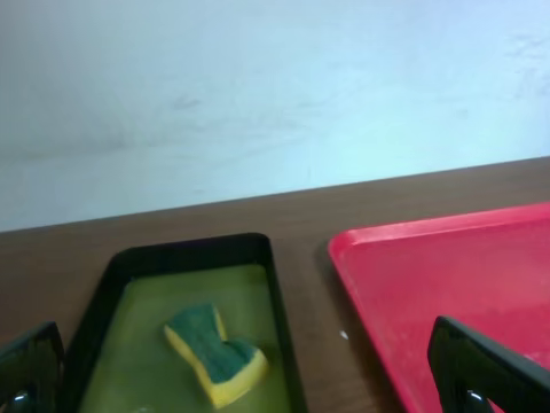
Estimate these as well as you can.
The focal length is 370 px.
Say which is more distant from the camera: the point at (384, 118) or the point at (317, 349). The point at (384, 118)
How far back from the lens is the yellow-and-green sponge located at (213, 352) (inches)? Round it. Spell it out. Twelve inches
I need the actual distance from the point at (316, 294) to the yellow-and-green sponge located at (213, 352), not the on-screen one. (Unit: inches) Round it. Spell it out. Six inches
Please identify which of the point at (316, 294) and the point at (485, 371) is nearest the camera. The point at (485, 371)
